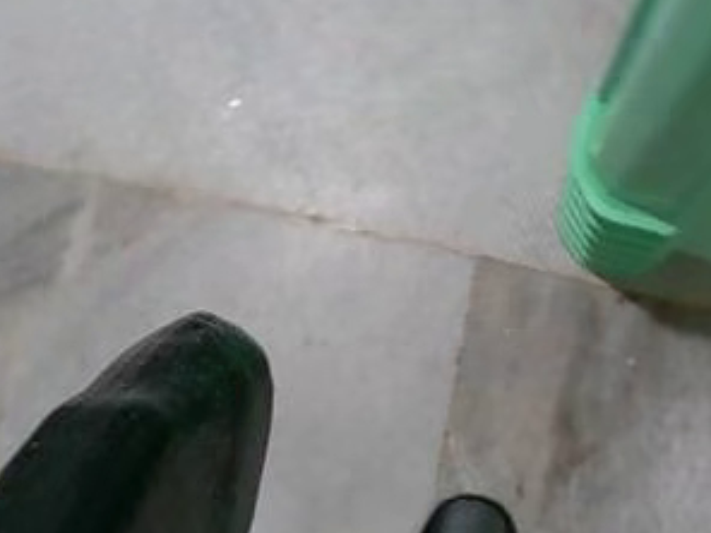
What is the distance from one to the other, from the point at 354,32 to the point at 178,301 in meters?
0.231

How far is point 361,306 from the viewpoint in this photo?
68.7cm

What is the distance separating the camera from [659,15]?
36.6cm

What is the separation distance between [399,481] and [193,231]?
230mm

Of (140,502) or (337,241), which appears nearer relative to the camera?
(140,502)

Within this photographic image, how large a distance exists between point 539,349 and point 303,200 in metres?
0.198

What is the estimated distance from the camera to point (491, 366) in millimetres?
663

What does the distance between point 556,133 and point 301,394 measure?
0.256 m

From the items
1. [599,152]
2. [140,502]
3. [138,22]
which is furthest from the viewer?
[138,22]

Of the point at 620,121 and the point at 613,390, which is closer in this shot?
the point at 620,121

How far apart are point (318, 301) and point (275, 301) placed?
0.031 metres

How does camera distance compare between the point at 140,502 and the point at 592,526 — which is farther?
the point at 592,526

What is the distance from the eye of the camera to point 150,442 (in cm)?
7.5

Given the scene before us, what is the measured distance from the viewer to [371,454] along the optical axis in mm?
668

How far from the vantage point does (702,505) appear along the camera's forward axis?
2.044 feet

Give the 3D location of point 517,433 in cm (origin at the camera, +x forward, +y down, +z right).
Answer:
(65.3, 11.4, 11.1)

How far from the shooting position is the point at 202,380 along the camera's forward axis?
8.8 cm

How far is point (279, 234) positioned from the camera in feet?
2.317

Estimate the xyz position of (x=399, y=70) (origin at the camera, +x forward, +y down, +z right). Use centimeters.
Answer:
(71.2, -14.1, 3.4)

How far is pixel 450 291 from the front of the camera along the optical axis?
0.677 meters

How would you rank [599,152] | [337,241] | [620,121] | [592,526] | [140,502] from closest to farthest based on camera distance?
[140,502]
[620,121]
[599,152]
[592,526]
[337,241]

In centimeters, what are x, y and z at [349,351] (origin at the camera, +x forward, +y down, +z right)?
(68.3, 5.9, -0.3)

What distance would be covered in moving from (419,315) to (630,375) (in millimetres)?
152
